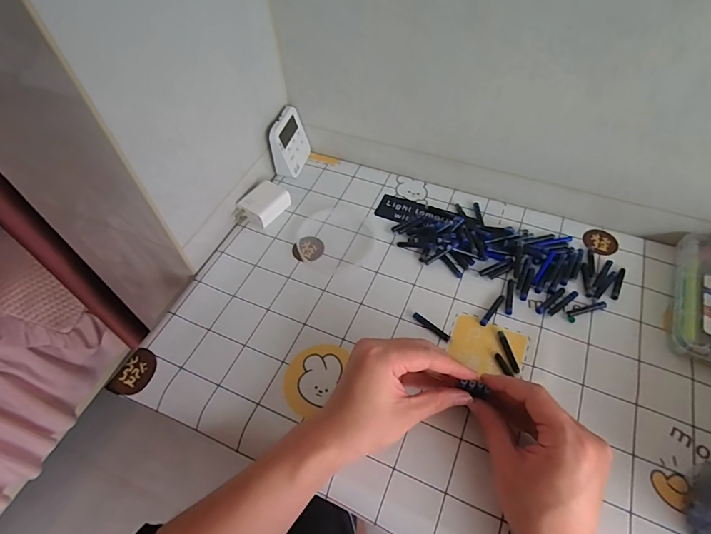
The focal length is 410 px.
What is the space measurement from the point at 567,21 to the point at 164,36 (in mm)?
377

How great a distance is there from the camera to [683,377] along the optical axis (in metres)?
0.41

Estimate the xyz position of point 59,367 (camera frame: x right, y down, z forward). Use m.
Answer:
(-0.664, 0.225, 0.911)

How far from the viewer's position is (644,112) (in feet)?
1.33

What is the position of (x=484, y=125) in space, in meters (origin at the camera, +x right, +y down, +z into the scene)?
(0.158, -0.174, 0.497)

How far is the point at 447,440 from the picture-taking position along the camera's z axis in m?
0.38

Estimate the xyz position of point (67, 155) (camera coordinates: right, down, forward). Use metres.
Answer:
(-0.569, -0.221, 0.802)

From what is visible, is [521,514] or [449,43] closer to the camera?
[521,514]

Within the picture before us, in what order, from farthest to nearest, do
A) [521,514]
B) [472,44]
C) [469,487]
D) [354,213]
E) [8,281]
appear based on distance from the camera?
[8,281] → [354,213] → [472,44] → [469,487] → [521,514]

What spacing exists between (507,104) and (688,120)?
172 millimetres

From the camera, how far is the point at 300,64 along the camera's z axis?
0.54m

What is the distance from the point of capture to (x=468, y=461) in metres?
0.37

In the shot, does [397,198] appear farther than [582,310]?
Yes

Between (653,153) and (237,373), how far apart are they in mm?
503

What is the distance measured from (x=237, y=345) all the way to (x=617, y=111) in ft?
1.54

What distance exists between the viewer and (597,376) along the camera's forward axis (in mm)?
412

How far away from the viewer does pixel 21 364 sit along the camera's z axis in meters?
0.81

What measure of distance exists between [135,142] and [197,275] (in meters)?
0.18

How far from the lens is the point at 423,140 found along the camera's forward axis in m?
0.56

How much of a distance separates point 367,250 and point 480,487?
286 millimetres

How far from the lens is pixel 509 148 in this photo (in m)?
0.50

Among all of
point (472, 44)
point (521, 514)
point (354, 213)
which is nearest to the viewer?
point (521, 514)
